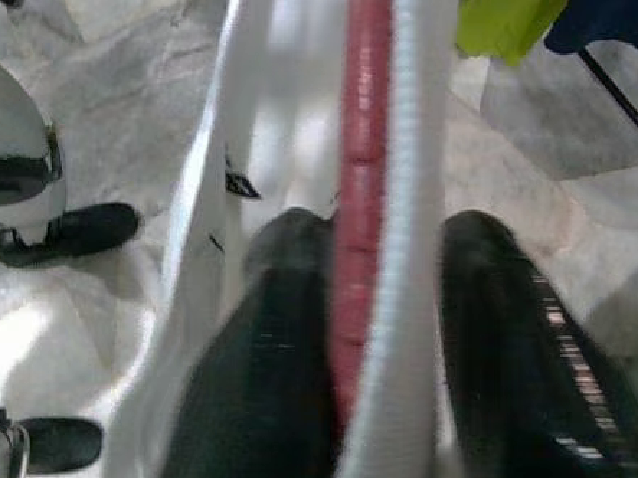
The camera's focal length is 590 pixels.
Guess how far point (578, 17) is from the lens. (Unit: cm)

62.3 centimeters

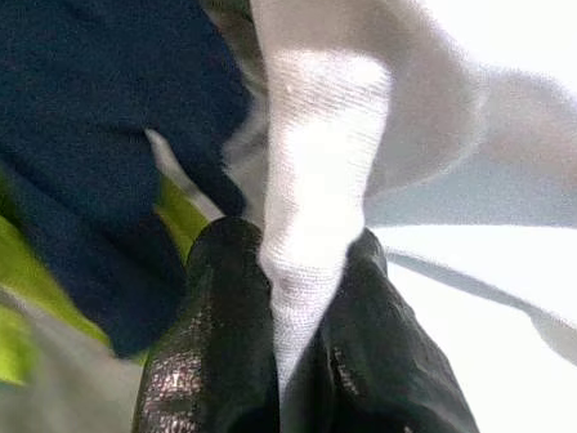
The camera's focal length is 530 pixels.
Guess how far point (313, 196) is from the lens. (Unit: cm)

6.3 centimeters

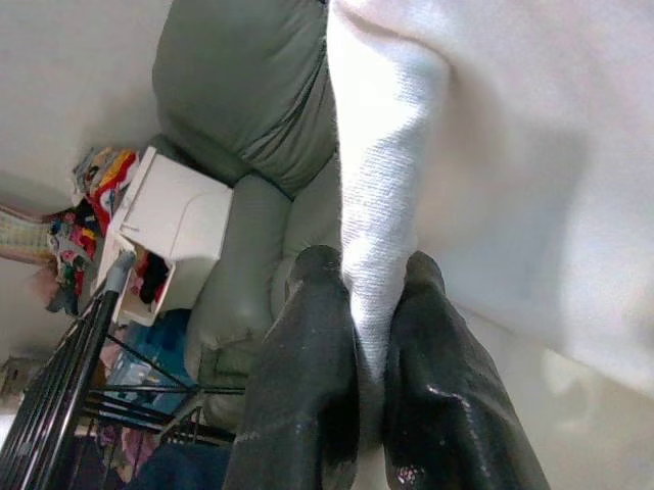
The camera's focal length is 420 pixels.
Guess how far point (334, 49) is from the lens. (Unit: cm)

6.6 centimeters

